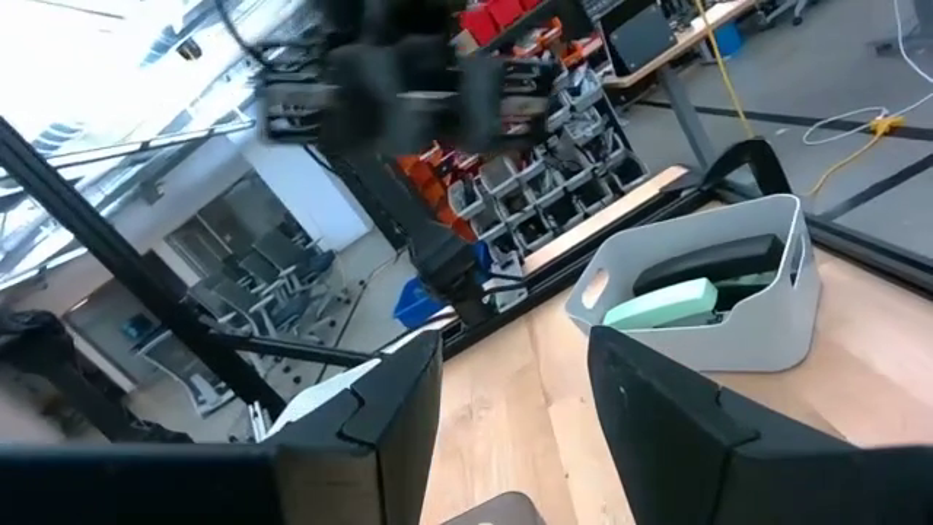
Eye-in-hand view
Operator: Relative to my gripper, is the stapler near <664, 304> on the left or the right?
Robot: right
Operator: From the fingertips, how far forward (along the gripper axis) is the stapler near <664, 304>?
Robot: 29.5 centimeters
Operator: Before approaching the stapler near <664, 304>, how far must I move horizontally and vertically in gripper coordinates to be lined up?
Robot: right by 16.7 centimeters, then down by 12.8 centimeters
